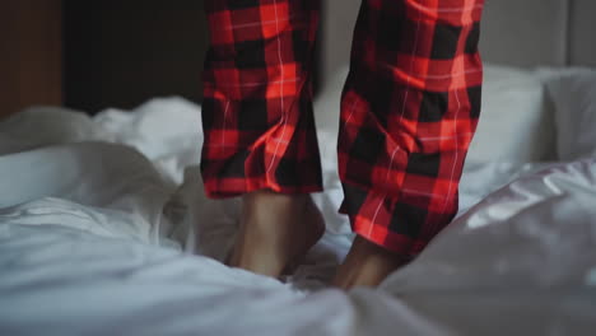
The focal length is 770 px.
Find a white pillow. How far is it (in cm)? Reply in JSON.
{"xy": [498, 115], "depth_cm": 188.3}
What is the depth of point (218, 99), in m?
1.234
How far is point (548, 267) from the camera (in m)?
0.865
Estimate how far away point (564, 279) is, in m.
0.849
